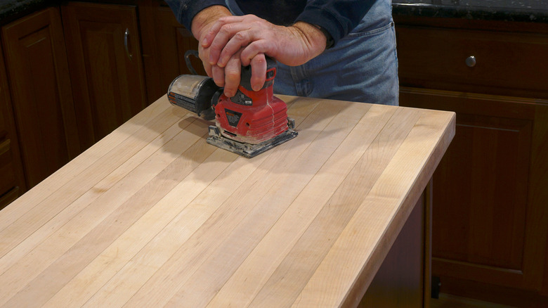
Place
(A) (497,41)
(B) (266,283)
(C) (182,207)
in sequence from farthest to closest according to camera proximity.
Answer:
1. (A) (497,41)
2. (C) (182,207)
3. (B) (266,283)

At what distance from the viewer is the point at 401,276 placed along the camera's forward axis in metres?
1.24

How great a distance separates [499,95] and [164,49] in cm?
102

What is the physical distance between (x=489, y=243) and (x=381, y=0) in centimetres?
84

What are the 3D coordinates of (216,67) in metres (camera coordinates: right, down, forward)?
(-0.10, -0.15, 1.16)

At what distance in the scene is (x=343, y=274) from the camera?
2.78 feet

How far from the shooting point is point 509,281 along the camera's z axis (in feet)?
6.44

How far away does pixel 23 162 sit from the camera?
7.16ft

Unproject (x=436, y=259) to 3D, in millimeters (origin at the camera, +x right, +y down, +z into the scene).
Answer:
(482, 311, 2014)

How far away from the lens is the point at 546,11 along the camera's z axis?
5.36ft

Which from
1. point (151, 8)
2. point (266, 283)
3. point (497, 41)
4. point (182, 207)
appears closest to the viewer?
point (266, 283)

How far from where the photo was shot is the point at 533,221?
73.5 inches

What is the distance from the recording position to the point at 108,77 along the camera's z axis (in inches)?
88.7

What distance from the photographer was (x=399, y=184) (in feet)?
3.40

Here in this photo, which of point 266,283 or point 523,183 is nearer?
point 266,283

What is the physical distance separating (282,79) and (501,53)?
1.98 ft

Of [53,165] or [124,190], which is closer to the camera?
[124,190]

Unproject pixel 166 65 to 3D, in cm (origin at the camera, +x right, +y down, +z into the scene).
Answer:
(-34, -28, 216)

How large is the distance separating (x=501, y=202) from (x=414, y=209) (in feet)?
2.45

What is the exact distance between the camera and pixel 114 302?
82 cm

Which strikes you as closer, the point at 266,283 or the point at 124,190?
the point at 266,283

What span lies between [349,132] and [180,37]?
3.39 feet

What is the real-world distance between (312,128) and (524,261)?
99cm
